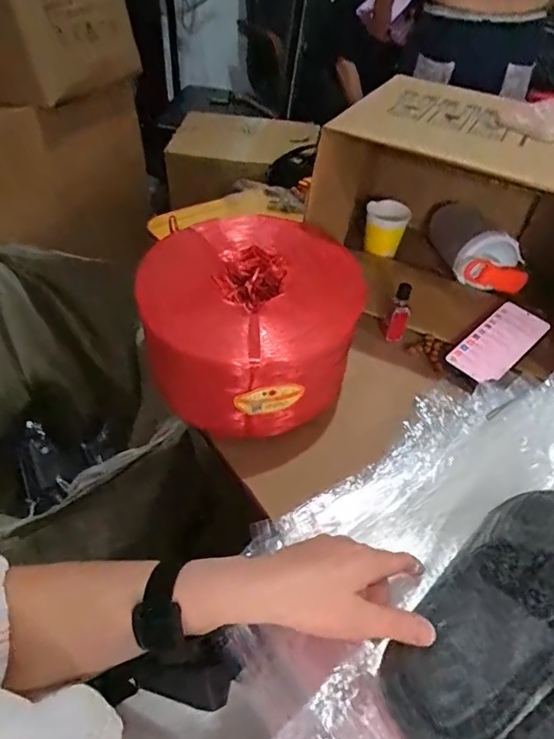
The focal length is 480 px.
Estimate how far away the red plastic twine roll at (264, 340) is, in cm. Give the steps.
Edge pixels: (135, 300), (366, 300)
Actual span parallel to the image plane ≈ 28.4 cm
Apparent span = 366 - 135 = 231 px
Distance = focal length · actual span / apparent span = 480 · 28.4 / 231 = 59.0 cm
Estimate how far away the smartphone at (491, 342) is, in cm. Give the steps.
Edge pixels: (465, 375), (530, 312)
Actual span parallel to the image plane ≈ 12.5 cm
Apparent span = √((530 - 465)² + (375 - 312)²) = 91 px
Distance = focal length · actual span / apparent span = 480 · 12.5 / 91 = 65.9 cm
